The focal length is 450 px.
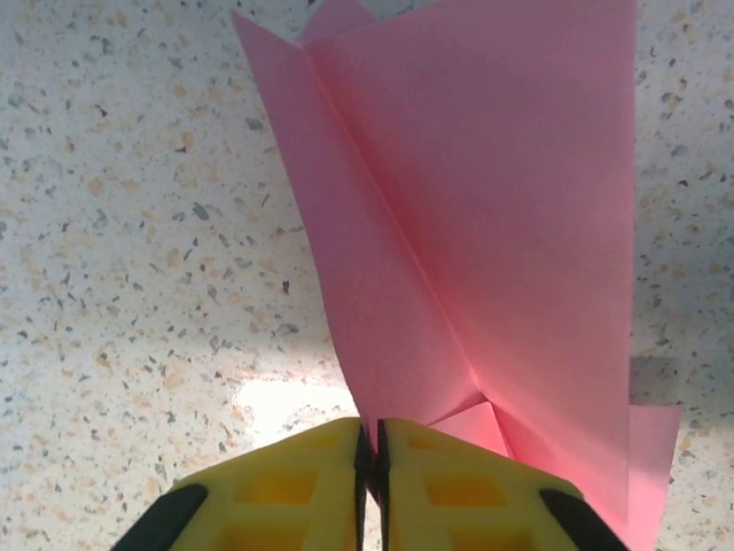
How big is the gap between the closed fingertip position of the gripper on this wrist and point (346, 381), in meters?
0.032

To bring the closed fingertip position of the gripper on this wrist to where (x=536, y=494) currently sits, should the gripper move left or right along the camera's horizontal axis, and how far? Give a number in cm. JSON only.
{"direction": "right", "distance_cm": 2.2}

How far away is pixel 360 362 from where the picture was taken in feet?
0.393

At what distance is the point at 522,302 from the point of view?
0.118 m

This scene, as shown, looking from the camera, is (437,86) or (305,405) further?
(305,405)

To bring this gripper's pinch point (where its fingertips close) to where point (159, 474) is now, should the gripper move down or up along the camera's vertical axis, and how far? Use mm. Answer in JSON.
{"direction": "down", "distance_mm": 26}

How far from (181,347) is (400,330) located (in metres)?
0.061

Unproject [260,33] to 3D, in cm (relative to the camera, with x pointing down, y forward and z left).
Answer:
(-5.8, 10.7, 2.6)

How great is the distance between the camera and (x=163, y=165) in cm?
11.4

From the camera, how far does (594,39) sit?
0.338 feet

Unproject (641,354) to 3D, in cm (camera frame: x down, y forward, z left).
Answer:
(2.2, 12.2, -7.6)

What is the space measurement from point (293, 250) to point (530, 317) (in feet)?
0.215

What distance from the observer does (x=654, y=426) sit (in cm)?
12.6

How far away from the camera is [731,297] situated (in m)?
0.118

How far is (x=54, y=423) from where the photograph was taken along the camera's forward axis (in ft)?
0.430

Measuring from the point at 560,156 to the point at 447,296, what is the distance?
4.5 cm

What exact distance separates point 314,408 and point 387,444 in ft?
0.184

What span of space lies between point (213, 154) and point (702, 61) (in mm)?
121

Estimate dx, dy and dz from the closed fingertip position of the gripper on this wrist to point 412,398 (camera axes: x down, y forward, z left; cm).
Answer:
(-0.1, 2.8, -1.1)

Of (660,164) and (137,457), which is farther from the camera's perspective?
(137,457)

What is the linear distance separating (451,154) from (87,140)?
92 mm

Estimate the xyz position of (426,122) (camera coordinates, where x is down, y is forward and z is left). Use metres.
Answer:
(-0.037, 0.109, -0.014)

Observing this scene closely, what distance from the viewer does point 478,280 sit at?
118mm

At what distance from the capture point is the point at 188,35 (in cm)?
10.7
